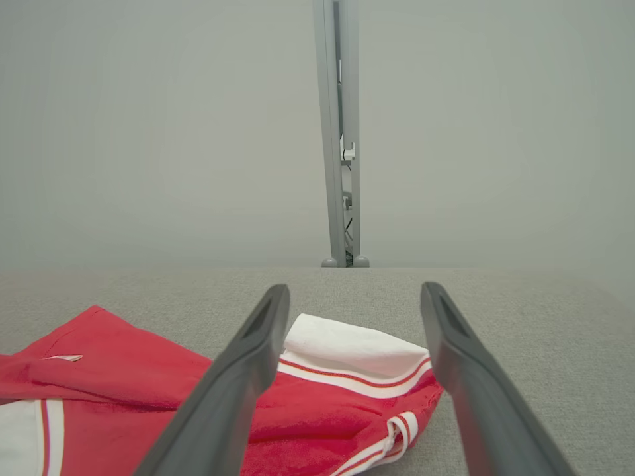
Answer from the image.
> Using depth, how far is the spot at x=170, y=24 from the spot at x=344, y=257? Tell me briefly.
Roughly 563mm in a straight line.
> Using depth, how far is the spot at x=49, y=297 from the spot at x=462, y=55? Tell me briefly.
Roughly 749mm in a straight line.
> Using depth, how far is the spot at x=254, y=211 from the spot at x=376, y=188? Tell me briefly.
Roughly 275mm in a straight line.
> At what distance from the camera does the spot at x=170, y=24 appear? Tell me briefly.
Its depth is about 632mm.
